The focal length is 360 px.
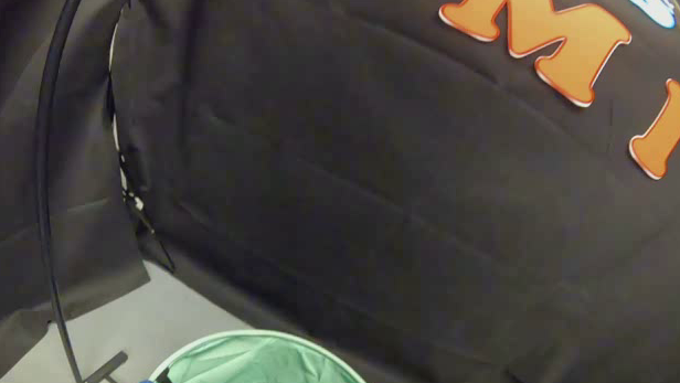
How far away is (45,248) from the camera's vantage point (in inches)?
13.97

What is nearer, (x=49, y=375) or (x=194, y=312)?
(x=49, y=375)

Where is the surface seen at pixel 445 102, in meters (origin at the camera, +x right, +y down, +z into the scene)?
(0.200, -0.200, 0.636)

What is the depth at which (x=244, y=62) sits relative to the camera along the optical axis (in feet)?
2.242

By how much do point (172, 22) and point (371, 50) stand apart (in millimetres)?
449

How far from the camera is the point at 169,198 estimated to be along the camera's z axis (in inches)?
35.91

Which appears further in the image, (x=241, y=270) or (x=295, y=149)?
(x=241, y=270)

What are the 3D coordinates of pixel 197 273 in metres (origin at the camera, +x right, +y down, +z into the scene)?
(-0.455, 0.283, 1.026)

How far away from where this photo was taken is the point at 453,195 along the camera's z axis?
0.714 metres

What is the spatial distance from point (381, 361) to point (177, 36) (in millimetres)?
1172

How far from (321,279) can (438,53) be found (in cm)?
67.7

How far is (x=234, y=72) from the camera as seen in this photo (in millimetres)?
699

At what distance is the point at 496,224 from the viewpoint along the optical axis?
2.341 ft

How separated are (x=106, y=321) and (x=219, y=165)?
652mm

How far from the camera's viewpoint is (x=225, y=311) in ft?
3.404

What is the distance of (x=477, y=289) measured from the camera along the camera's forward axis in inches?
30.83

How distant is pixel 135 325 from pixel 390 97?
0.985m

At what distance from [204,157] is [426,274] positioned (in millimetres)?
624

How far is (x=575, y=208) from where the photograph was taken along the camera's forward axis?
0.647 m

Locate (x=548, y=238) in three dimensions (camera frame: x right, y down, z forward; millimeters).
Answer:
(470, 90, 690)

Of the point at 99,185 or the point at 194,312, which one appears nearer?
the point at 99,185
